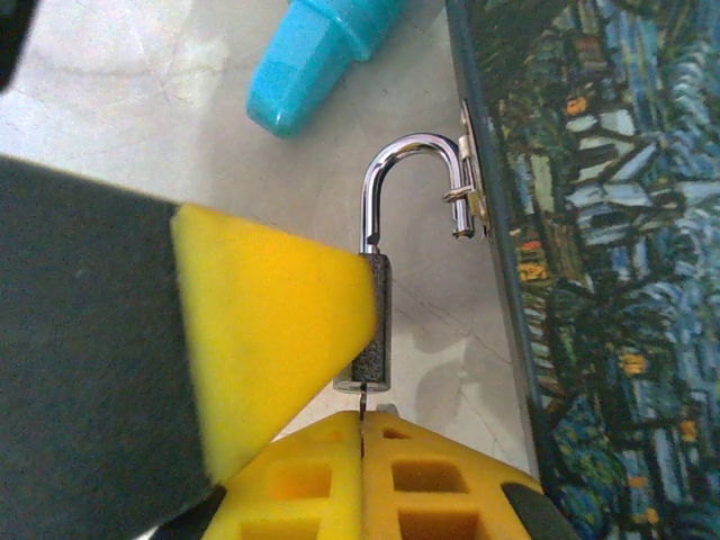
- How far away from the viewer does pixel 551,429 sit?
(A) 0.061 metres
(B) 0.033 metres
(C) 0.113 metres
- A
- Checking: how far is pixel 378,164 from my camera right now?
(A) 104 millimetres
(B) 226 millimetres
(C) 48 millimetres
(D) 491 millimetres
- A
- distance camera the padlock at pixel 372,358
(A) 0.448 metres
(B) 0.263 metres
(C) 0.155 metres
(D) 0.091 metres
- D
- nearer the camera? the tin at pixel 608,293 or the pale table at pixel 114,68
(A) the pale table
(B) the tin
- B
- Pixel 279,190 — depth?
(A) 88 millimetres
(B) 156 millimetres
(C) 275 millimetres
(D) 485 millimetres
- B
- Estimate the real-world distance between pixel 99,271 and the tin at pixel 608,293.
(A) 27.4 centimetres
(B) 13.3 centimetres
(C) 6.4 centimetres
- C
